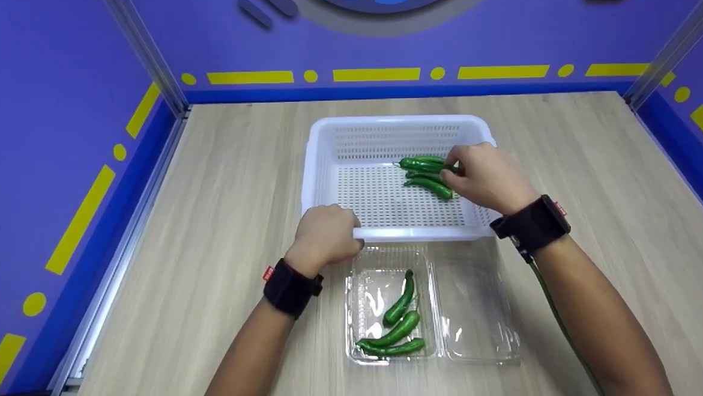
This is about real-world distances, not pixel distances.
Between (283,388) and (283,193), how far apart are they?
356 millimetres

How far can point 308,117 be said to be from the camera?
80.6cm

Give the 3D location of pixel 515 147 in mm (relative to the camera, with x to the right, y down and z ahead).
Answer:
(378, -116, 731)

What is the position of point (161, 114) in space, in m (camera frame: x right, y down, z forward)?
(-0.486, -0.214, 0.811)

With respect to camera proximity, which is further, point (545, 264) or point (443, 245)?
point (443, 245)

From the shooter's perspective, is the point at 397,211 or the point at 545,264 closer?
the point at 545,264

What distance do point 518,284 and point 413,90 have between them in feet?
1.716

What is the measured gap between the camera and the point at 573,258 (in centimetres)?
38.0

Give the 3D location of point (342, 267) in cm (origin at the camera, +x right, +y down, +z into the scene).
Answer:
(-1.6, 12.4, 57.3)

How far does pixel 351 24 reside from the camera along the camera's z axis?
709mm

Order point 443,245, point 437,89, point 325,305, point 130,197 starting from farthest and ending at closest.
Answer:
point 437,89 > point 130,197 > point 443,245 > point 325,305

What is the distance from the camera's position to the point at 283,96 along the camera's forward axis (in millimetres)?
854

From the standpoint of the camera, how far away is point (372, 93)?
83.0 cm

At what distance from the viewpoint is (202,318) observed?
533mm

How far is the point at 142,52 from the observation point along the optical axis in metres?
0.734

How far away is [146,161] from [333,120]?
473 millimetres

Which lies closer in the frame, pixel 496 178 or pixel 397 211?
pixel 496 178

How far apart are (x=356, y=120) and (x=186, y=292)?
0.444 meters

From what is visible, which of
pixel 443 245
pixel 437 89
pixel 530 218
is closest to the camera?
pixel 530 218

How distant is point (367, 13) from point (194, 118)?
490mm

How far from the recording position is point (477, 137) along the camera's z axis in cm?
62.1

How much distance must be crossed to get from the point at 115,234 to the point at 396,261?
22.83 inches

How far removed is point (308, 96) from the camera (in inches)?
33.09
